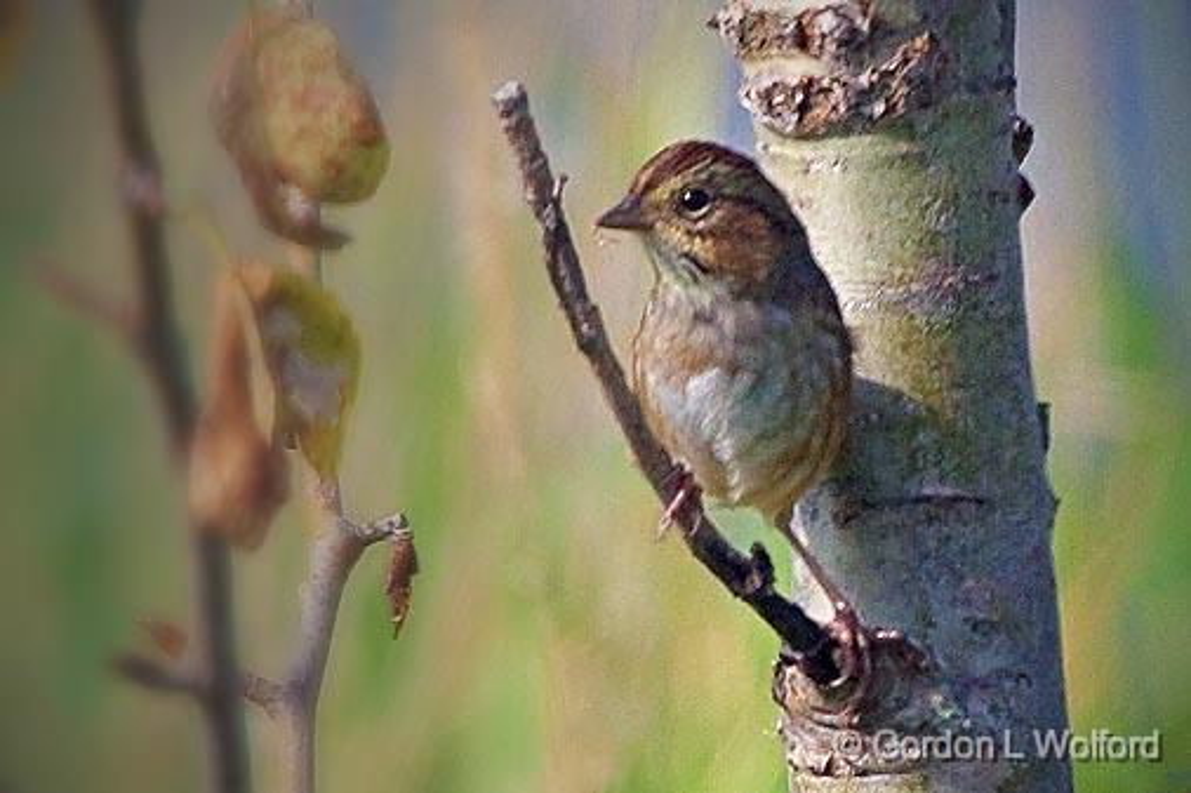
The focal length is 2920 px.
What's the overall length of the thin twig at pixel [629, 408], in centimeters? Estimated 13.5 centimeters.
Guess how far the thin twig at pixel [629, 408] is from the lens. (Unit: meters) Its depth is about 0.571 meters.
